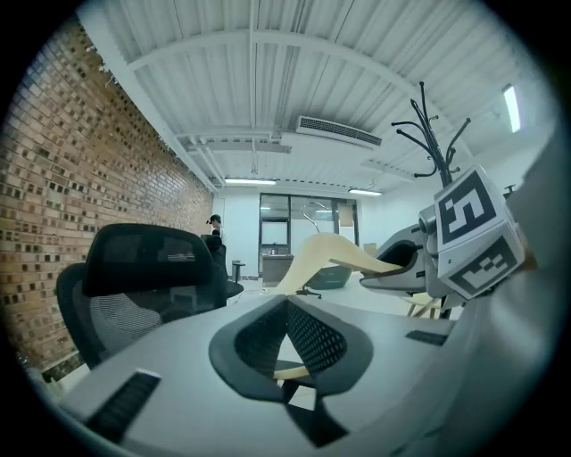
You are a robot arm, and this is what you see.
the point at (x=316, y=115) distance to camera - 2.1 m
distance camera to the point at (x=344, y=250) - 0.2 m
the point at (x=244, y=184) camera depth - 5.1 m
dist the point at (x=344, y=250) to the point at (x=253, y=195) - 5.6 m
